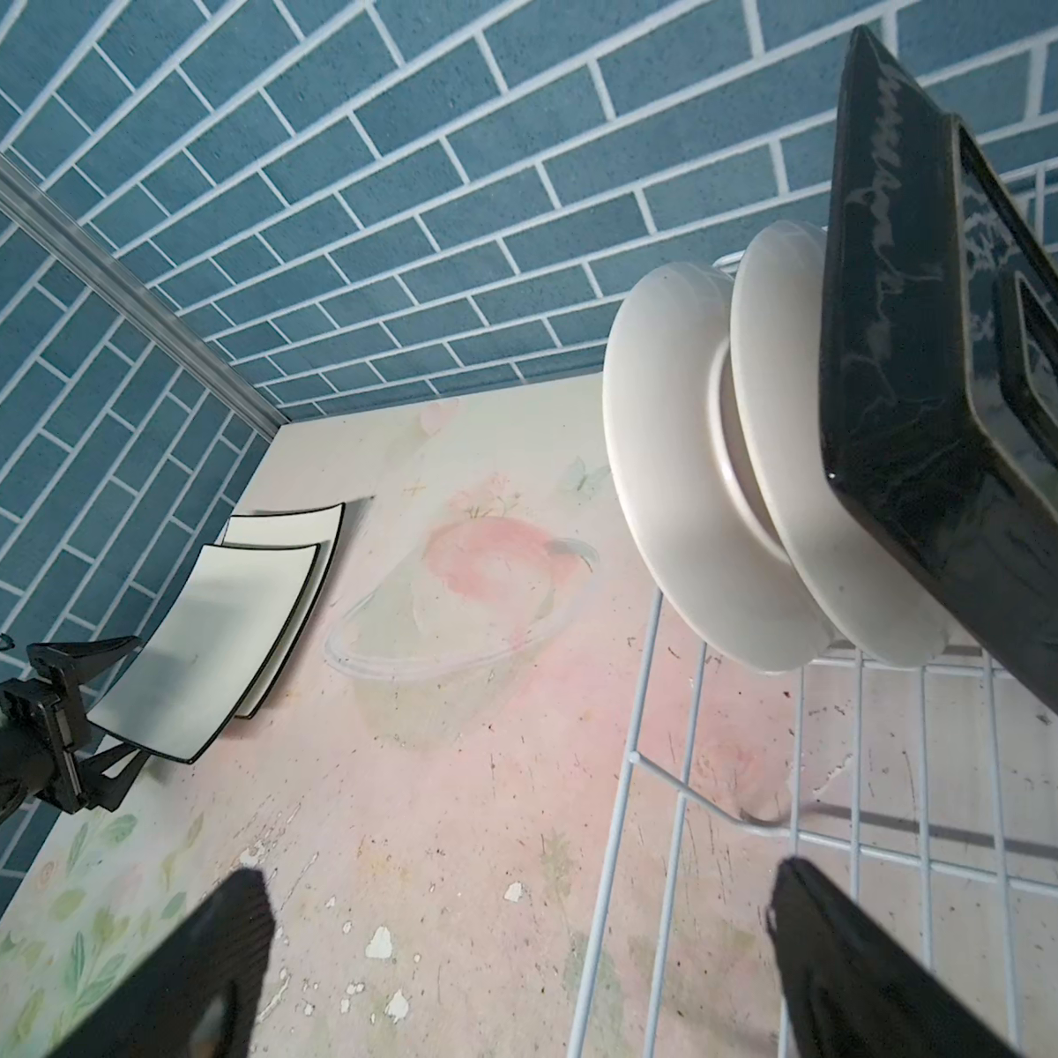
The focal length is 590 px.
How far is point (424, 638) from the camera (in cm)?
50.0
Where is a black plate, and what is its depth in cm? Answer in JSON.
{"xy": [969, 409], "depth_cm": 16.3}
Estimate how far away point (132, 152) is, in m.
0.560
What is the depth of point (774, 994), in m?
0.272
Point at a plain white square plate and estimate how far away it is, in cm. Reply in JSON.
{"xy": [193, 674], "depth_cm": 63.3}
